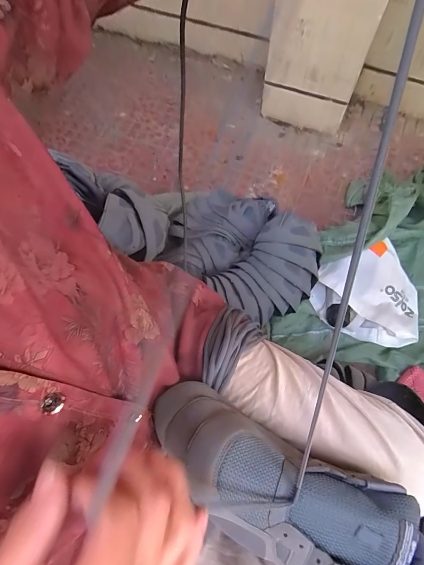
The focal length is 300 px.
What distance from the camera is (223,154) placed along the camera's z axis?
1074 mm

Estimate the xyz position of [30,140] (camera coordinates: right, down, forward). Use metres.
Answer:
(-0.114, -0.086, 0.219)

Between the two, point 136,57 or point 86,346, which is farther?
point 136,57

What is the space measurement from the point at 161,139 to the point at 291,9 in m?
0.496

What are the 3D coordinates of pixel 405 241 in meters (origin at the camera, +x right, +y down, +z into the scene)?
(0.604, -0.114, 0.923)

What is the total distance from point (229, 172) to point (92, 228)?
2.847ft

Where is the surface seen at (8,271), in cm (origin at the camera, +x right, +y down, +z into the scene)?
(-10.4, -0.3, 16.6)

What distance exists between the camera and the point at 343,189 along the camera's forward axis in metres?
1.045

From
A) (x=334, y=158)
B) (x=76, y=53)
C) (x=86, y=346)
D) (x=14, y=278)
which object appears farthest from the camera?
(x=334, y=158)

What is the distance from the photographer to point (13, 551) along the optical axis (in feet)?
0.398

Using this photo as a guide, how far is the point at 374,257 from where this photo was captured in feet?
2.587

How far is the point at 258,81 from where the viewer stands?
1167 millimetres

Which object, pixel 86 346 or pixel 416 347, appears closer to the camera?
pixel 86 346

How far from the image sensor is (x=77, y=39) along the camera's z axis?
12.10 inches

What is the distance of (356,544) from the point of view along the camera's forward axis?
0.202 metres

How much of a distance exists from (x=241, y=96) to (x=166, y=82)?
26.7 cm

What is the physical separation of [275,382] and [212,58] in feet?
4.195

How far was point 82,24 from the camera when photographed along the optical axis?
30.6 centimetres

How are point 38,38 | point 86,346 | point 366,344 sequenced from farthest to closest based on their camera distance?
point 366,344
point 38,38
point 86,346

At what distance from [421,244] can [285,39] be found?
74.1 cm

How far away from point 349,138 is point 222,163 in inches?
18.79

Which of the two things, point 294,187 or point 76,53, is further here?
point 294,187

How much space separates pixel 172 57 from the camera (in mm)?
1206
